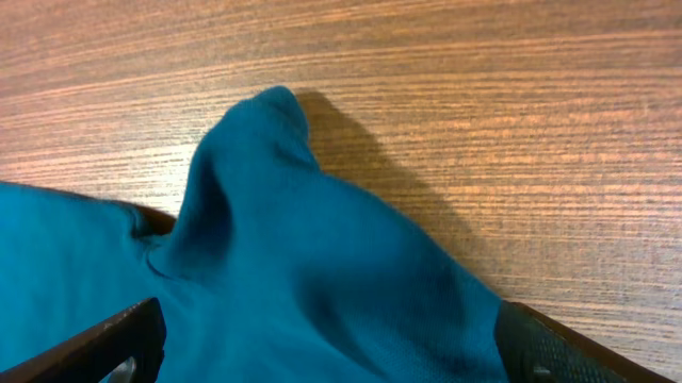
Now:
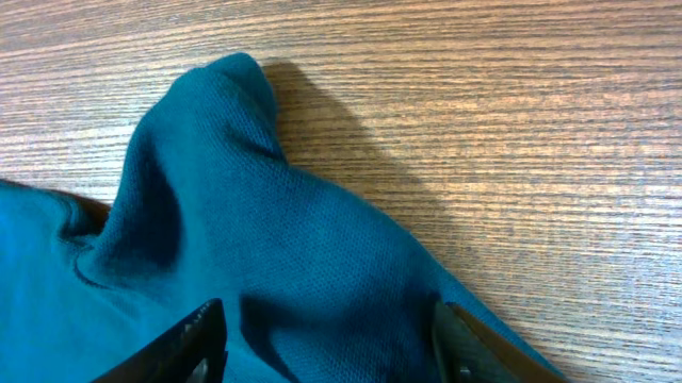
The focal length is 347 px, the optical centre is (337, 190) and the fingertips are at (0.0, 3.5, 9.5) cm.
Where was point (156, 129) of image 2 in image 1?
[214, 148]
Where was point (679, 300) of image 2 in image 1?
[635, 276]
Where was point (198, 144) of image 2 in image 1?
[251, 160]
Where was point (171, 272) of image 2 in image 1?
[222, 266]
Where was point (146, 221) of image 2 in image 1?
[206, 223]
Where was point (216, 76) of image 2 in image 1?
[264, 105]
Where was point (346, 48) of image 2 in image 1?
[364, 80]
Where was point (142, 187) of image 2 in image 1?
[203, 195]
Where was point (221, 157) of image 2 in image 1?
[270, 169]
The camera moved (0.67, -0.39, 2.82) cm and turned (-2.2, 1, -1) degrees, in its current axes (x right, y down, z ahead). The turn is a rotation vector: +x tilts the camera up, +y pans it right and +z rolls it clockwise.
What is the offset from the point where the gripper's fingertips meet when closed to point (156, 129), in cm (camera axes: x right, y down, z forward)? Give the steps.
In image 1: (214, 148)
Lens distortion: small
With the camera's turn undone = (214, 148) rotated by (2.2, -1, 1) degrees = (207, 132)
Parallax in x = 207 - 156 = 51 px
Pixels from centre = 207 - 337 = -130 px
Depth = (focal length * move right - pixels from centre * move ahead) / parallax = (347 * 0.67 - (-130) * 2.82) / 51 = (232.49 - (-366.6)) / 51 = 599.09 / 51 = 11.7 cm
Right of the camera = (x - centre x) * depth / focal length = (156 - 337) * 11.7 / 347 = -6.1 cm
Down from the camera = (y - centre y) * depth / focal length = (129 - 190) * 11.7 / 347 = -2.1 cm
From the fingertips = (right, down, depth) - fingertips = (-6.1, -2.1, 11.7) - (0.0, 3.5, 9.5) = (-6.1, -5.6, 2.2) cm
Between the fingers? no
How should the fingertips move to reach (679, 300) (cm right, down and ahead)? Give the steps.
In image 1: (635, 276)
Lens distortion: small
With the camera's turn undone = (635, 276) rotated by (2.2, -1, 1) degrees = (621, 266)
Parallax in x = 621 - 679 = -58 px
Pixels from centre = 621 - 337 = 284 px
Depth = (focal length * move right - pixels from centre * move ahead) / parallax = (347 * 0.67 - 284 * 2.82) / (-58) = (232.49 - 800.88) / (-58) = -568.39 / (-58) = 9.8 cm
Right of the camera = (x - centre x) * depth / focal length = (679 - 337) * 9.8 / 347 = 9.7 cm
Down from the camera = (y - centre y) * depth / focal length = (300 - 190) * 9.8 / 347 = 3.1 cm
From the fingertips = (right, down, depth) - fingertips = (9.7, 3.1, 9.8) - (0.0, 3.5, 9.5) = (9.7, -0.4, 0.3) cm
Between the fingers? no
